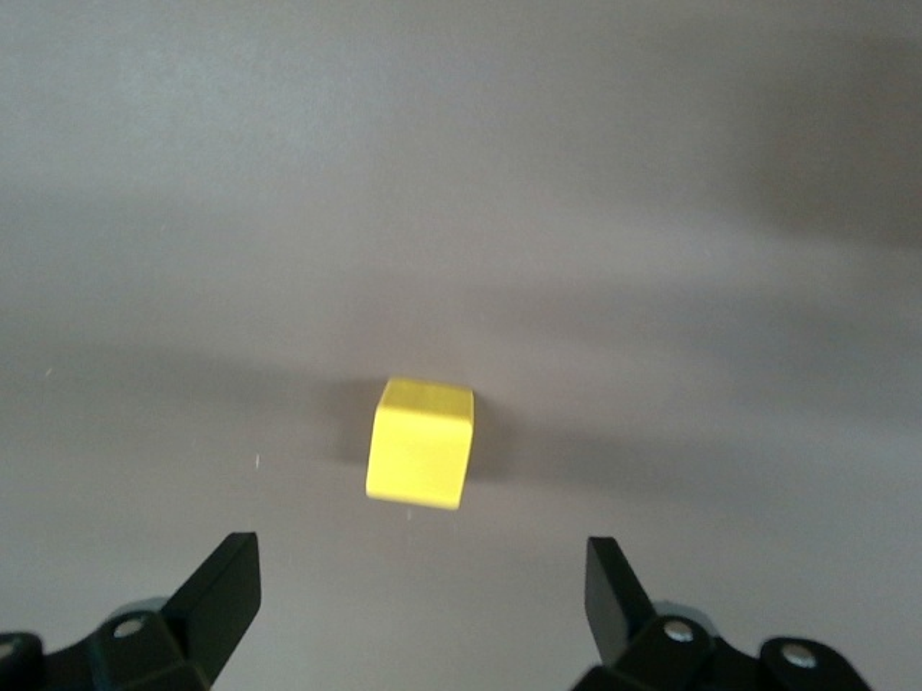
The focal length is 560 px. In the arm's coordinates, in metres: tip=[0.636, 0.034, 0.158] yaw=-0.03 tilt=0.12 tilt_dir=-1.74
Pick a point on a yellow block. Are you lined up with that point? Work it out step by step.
Yellow block: pixel (421, 442)
Going straight down, the gripper lands at: (445, 402)
Offset right in the picture: about -0.012 m
Offset up in the picture: about -0.015 m
Picture right, in the arm's axes = (cos(yaw), sin(yaw)) = (cos(-0.03), sin(-0.03)) = (1.000, -0.030)
Picture up, in the arm's axes = (-sin(yaw), cos(yaw)) = (0.030, 1.000)
Move = offset right * picture right + offset up * picture up = -0.012 * (1.000, -0.030) + (-0.015) * (0.030, 1.000) = (-0.012, -0.015) m
Target = tip + move = (0.636, 0.034) + (-0.012, -0.015) = (0.624, 0.019) m
Distance to move = sqrt((-0.012)^2 + (-0.015)^2) = 0.019 m
Lined up (within 0.02 m)? 0.019 < 0.02, so yes
